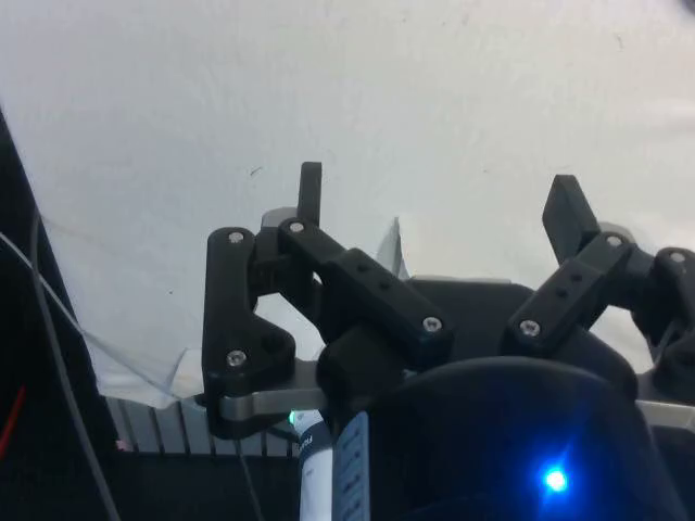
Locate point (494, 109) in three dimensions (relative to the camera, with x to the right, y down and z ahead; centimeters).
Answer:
(13.2, -14.9, 60.4)

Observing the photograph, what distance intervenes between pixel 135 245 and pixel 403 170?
30.6cm

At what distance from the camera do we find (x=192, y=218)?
699 millimetres

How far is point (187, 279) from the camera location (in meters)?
0.768

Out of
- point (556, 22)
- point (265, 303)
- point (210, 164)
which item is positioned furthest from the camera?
point (265, 303)

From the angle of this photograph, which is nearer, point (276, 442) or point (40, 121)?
point (40, 121)

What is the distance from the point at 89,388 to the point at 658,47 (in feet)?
2.658

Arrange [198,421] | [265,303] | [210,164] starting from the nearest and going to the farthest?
[210,164] < [265,303] < [198,421]

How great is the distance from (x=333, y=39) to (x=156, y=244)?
0.310m

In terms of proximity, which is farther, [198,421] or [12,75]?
[198,421]

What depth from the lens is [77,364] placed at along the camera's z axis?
890mm

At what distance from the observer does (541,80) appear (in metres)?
0.583

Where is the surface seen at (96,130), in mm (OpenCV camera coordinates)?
(-236, -132, 619)

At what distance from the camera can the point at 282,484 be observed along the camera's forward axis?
1.098 metres

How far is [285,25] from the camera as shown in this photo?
1.790 ft

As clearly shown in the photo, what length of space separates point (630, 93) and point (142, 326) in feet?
1.989

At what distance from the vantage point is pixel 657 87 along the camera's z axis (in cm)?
58.9

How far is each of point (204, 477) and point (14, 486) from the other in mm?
312

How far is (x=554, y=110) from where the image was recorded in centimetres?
60.5

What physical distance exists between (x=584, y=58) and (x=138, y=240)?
480mm

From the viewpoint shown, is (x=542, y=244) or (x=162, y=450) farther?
(x=162, y=450)

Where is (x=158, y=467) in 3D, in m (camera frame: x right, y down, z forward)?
(-0.314, 0.320, 1.091)

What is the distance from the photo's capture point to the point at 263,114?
1.990 feet
